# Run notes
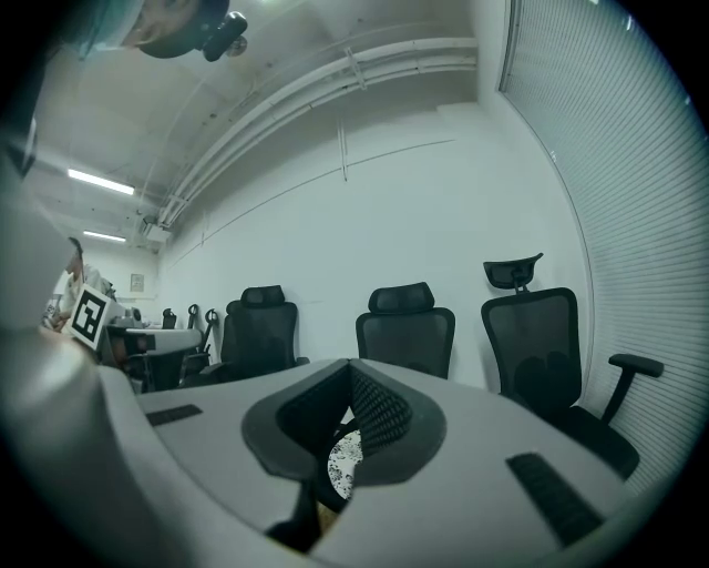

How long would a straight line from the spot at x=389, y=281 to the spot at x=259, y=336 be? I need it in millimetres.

1017 mm

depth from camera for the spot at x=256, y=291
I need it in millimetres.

1215 mm

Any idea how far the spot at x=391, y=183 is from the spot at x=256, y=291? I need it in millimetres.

1299 mm

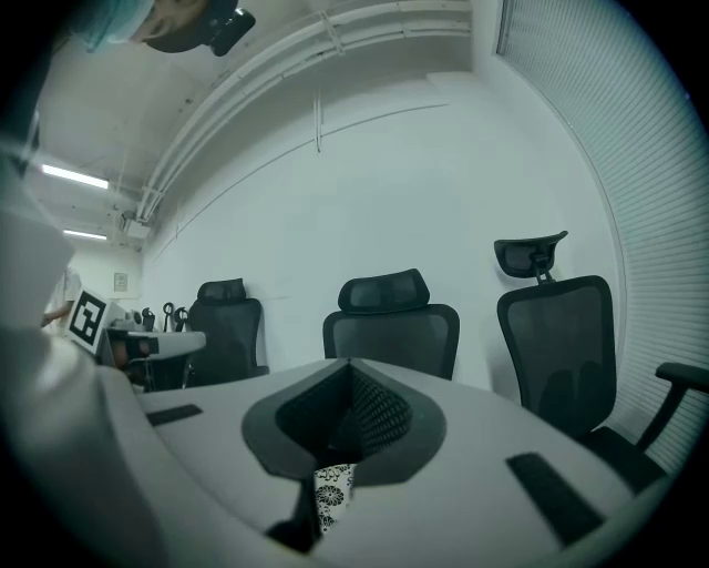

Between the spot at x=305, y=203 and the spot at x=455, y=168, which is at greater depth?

The spot at x=305, y=203

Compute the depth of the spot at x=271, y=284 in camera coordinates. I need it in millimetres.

979 mm

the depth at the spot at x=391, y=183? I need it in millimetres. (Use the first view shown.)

1069 mm

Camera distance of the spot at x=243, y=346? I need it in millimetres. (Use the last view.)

862 mm

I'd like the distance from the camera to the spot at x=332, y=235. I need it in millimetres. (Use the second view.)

861 mm

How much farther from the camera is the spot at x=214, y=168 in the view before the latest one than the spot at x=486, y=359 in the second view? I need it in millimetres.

793 mm

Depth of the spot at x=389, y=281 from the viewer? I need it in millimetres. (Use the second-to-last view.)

1031 mm

